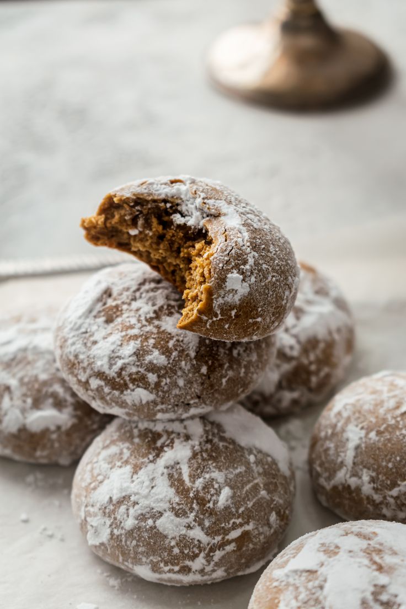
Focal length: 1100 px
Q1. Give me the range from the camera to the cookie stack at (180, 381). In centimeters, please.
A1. 29.7 centimeters.

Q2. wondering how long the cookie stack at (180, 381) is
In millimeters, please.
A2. 110 millimeters.

